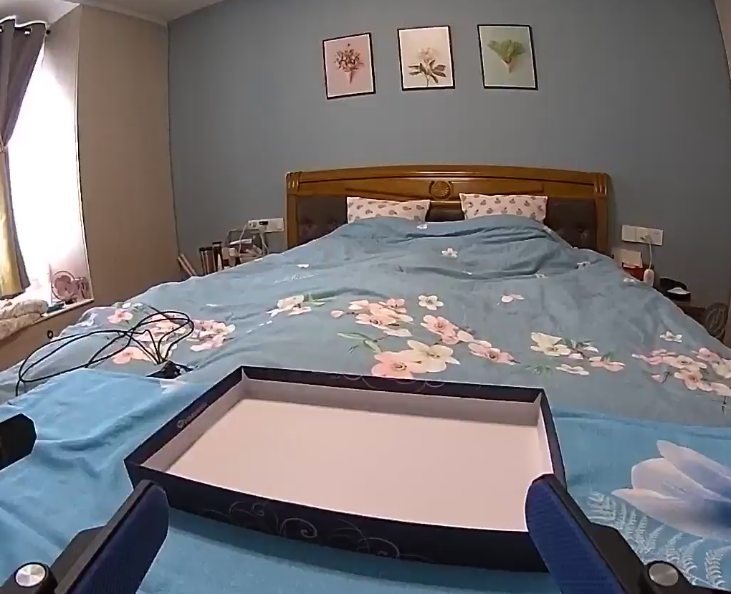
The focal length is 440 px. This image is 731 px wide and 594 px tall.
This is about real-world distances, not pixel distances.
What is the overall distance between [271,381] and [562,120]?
2262 mm

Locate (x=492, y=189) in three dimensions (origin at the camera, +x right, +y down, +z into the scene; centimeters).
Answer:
(65.5, -56.8, 217.6)

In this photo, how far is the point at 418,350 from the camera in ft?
2.269

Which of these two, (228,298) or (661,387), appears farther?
(228,298)

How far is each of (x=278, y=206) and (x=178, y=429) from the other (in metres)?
2.468

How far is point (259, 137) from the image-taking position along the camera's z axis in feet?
8.533

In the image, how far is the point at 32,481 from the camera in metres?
0.270

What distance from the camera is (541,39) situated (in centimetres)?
198.1

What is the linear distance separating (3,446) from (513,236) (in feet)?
6.432

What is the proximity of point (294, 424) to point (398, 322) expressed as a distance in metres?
0.472

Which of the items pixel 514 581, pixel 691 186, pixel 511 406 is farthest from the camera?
pixel 691 186

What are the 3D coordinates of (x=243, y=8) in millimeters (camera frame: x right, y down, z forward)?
(-768, -1968, 2413)

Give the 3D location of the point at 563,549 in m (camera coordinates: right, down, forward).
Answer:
(0.044, 0.052, 0.077)

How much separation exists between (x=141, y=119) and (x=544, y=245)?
8.306 feet

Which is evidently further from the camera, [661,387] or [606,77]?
[606,77]

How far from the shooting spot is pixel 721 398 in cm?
54.7

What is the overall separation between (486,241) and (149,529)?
1.918 meters

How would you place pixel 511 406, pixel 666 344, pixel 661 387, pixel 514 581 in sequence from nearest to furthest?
pixel 514 581
pixel 511 406
pixel 661 387
pixel 666 344

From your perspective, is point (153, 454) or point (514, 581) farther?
point (153, 454)

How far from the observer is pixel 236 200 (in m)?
2.746

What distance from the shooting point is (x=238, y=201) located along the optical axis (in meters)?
2.745

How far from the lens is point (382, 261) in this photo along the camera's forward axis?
57.33 inches

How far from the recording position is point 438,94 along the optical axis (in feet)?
7.337
